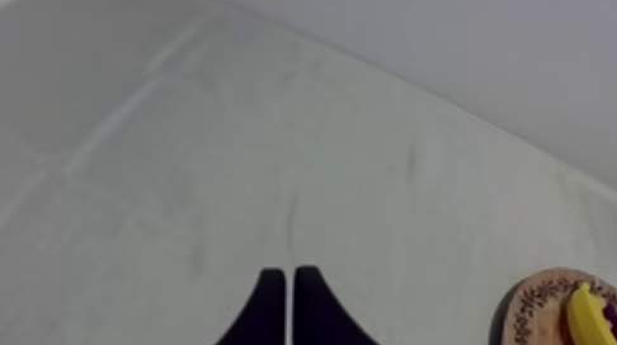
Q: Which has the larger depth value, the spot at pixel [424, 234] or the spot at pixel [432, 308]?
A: The spot at pixel [424, 234]
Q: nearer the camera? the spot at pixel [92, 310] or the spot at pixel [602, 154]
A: The spot at pixel [92, 310]
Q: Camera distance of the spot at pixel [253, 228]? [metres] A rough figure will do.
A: 0.38 m
